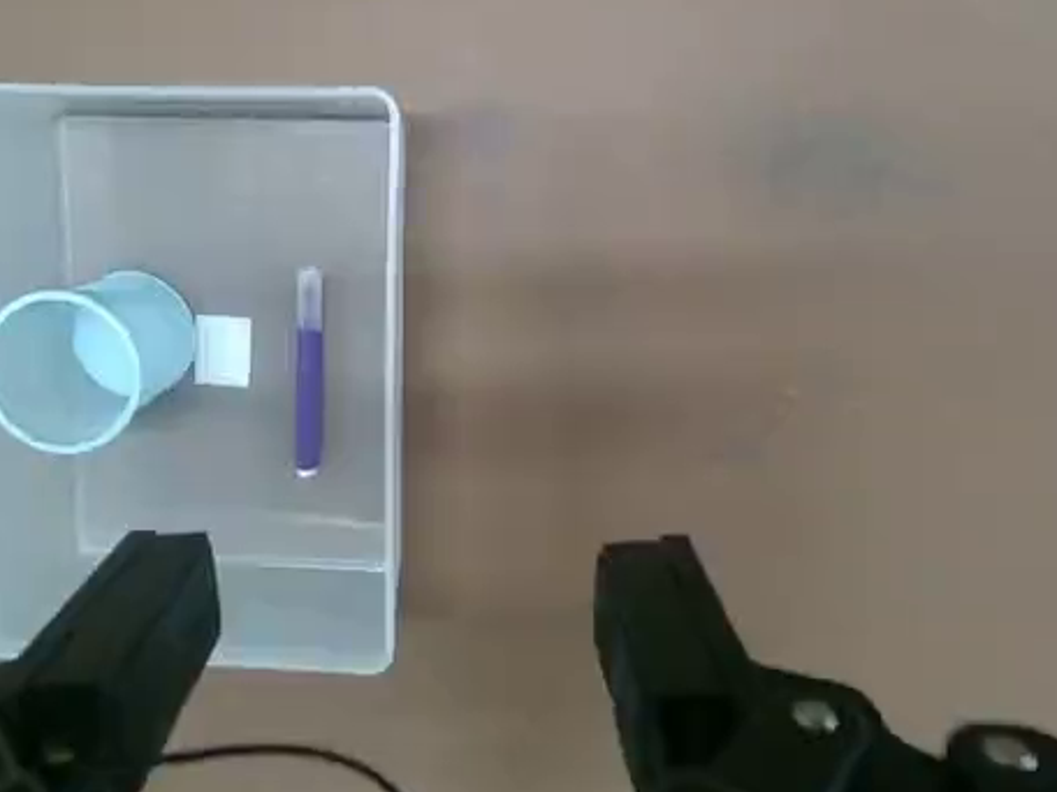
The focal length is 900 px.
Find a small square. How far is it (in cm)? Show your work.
Position in the image: (223, 350)
Edge pixels: (223, 316), (223, 385)
Size in the image = 385 - 316 = 69 px
Physical size ≈ 4.5 cm
Depth = focal length * physical size / size in the image = 900 * 4.5 / 69 = 58.7 cm
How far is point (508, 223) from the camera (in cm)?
56.0
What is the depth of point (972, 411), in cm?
56.6
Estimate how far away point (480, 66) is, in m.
0.547
